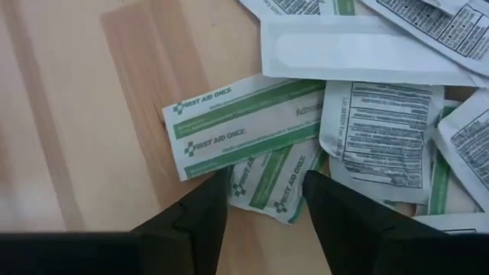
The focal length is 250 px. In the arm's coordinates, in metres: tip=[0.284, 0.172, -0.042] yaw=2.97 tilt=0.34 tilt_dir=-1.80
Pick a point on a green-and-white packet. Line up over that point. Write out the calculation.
Green-and-white packet: pixel (257, 115)
Where the gripper would land: (268, 180)
Error right in the image: about -0.005 m
Error up in the image: about 0.029 m
Image right, in the arm's axes = (cos(yaw), sin(yaw)) = (cos(2.97), sin(2.97)) = (-0.985, 0.171)
Image up, in the arm's axes = (-sin(yaw), cos(yaw)) = (-0.171, -0.985)
Move = error right * image right + error up * image up = -0.005 * (-0.985, 0.171) + 0.029 * (-0.171, -0.985) = (0.000, -0.029) m
New position = tip + move = (0.284, 0.172) + (0.000, -0.029) = (0.284, 0.143) m
Distance to move = sqrt(0.000^2 + (-0.029)^2) = 0.029 m
Already lined up (within 0.02 m)? 0.029 >= 0.02, so no
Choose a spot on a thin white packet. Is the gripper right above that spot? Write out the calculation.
Thin white packet: pixel (379, 115)
Where the gripper would land: (268, 180)
Error right in the image: about 0.045 m
Error up in the image: about 0.028 m
Image right, in the arm's axes = (cos(yaw), sin(yaw)) = (cos(2.97), sin(2.97)) = (-0.985, 0.171)
Image up, in the arm's axes = (-sin(yaw), cos(yaw)) = (-0.171, -0.985)
Move = error right * image right + error up * image up = 0.045 * (-0.985, 0.171) + 0.028 * (-0.171, -0.985) = (-0.049, -0.020) m
New position = tip + move = (0.284, 0.172) + (-0.049, -0.020) = (0.235, 0.152) m
Distance to move = sqrt((-0.049)^2 + (-0.020)^2) = 0.053 m
Lined up (within 0.02 m)? 0.053 >= 0.02, so no
